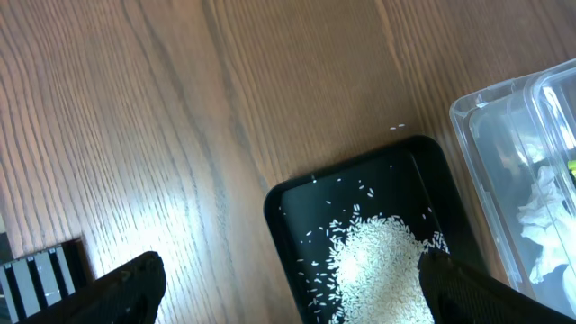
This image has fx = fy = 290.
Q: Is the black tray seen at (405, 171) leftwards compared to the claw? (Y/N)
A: N
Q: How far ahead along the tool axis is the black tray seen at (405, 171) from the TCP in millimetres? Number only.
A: 215
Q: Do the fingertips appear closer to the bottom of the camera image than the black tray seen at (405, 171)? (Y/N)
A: Y
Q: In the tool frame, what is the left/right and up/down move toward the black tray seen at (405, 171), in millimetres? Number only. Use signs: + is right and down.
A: (128, 78)
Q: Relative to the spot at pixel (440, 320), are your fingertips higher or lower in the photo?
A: higher
